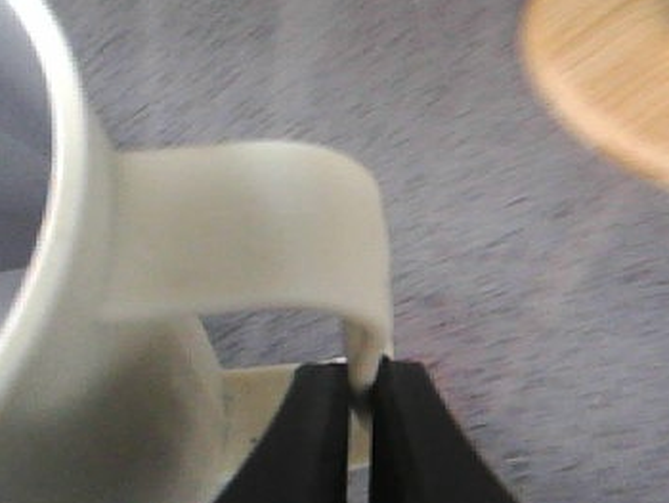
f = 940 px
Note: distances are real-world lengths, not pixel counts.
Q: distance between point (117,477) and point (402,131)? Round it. ~22 cm
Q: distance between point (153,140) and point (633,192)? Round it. ~16 cm
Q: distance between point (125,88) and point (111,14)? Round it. ~3 cm
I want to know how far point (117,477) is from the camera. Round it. ~11 cm
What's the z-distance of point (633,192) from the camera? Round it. ~32 cm
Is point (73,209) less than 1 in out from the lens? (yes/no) No
